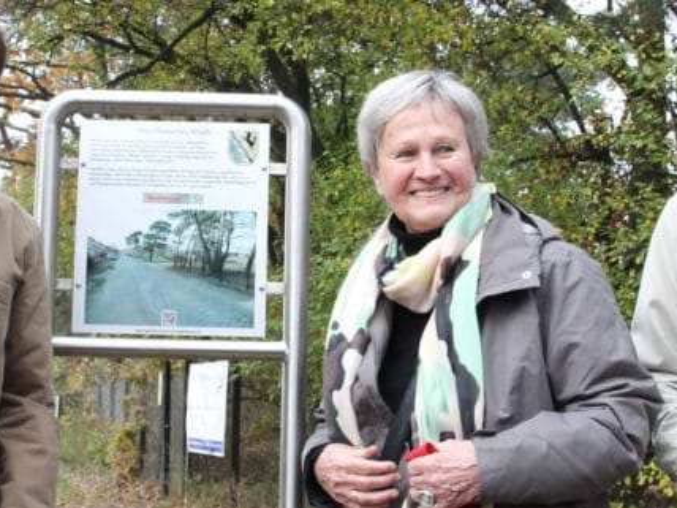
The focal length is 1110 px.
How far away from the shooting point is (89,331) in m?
3.23

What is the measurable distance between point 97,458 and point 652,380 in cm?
1165

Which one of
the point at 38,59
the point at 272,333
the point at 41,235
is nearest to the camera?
the point at 41,235

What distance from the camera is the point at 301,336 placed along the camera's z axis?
3.14 m

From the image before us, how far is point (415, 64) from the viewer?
364 inches

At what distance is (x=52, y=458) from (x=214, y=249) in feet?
2.70

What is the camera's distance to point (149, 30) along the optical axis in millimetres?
12313

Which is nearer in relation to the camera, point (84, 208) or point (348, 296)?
point (348, 296)

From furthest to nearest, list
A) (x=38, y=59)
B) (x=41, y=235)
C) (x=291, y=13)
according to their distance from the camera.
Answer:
(x=38, y=59) > (x=291, y=13) > (x=41, y=235)

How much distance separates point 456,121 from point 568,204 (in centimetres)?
529

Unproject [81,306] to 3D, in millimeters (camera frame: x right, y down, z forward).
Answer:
(-743, 151, 3219)

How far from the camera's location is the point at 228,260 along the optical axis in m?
3.22

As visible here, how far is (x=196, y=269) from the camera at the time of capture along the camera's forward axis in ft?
10.6

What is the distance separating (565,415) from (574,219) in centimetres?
557

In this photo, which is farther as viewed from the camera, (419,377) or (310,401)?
(310,401)

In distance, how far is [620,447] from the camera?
2141 millimetres

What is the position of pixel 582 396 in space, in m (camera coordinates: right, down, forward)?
(0.49, 0.28, 2.19)

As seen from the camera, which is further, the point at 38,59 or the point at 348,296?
the point at 38,59

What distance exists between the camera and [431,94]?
246cm

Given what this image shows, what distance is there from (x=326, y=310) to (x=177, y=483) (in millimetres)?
4858

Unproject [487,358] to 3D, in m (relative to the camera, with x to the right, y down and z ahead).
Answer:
(0.31, 0.21, 2.25)

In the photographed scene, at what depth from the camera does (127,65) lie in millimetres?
13266

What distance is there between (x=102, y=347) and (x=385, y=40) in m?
6.71
